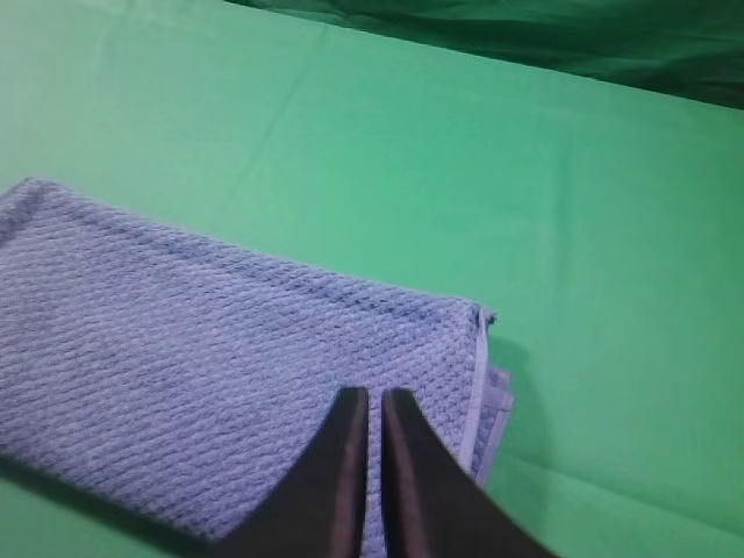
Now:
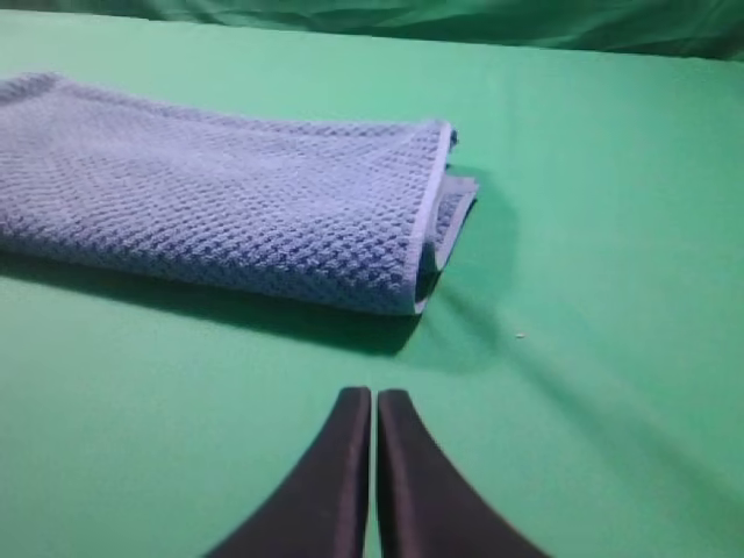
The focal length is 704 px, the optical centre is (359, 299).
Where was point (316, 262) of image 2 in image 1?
out of view
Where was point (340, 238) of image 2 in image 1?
out of view
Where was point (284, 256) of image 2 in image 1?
out of view
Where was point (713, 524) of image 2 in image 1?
out of view
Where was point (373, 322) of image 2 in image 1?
out of view
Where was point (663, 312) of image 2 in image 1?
out of view
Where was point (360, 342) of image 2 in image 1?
out of view
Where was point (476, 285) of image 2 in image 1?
hidden
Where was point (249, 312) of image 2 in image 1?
out of view
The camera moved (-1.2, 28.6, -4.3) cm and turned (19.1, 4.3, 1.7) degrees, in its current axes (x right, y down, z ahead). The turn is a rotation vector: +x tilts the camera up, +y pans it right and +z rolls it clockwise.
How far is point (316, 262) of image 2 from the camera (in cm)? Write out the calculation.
In image 1: out of view, so can't triangulate
Depth by eye ≈ 33.6 cm
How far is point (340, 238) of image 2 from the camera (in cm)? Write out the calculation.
In image 1: out of view, so can't triangulate
Depth by eye ≈ 34.3 cm
